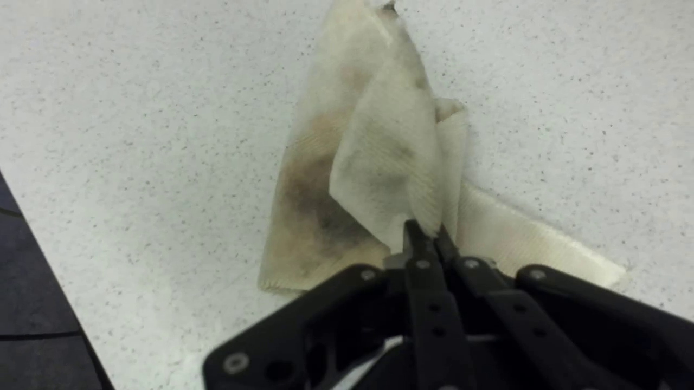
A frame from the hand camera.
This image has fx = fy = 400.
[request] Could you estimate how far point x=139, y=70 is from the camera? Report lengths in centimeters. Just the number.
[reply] 26.6
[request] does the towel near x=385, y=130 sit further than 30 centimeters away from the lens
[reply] No
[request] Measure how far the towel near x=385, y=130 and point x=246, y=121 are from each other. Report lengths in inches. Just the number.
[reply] 4.6
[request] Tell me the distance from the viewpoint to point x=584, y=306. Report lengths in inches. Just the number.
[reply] 4.2
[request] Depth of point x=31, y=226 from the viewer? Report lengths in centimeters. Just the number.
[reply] 23.0
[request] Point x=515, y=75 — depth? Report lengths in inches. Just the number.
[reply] 10.4
